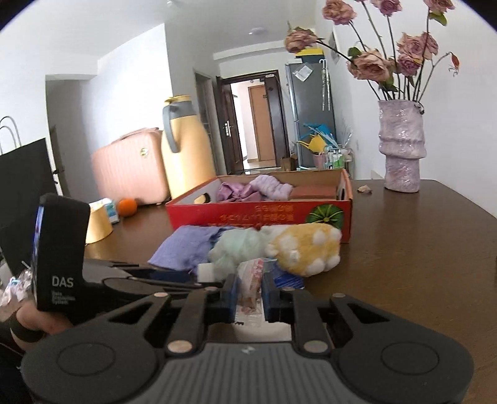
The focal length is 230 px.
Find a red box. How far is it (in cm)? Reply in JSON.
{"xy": [195, 208], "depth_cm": 38.5}
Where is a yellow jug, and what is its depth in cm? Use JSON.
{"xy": [187, 152], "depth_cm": 55.4}
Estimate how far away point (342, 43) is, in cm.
139.1
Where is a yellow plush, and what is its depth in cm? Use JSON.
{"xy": [307, 249], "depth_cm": 22.0}
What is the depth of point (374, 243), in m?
0.31
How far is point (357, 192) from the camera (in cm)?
53.8
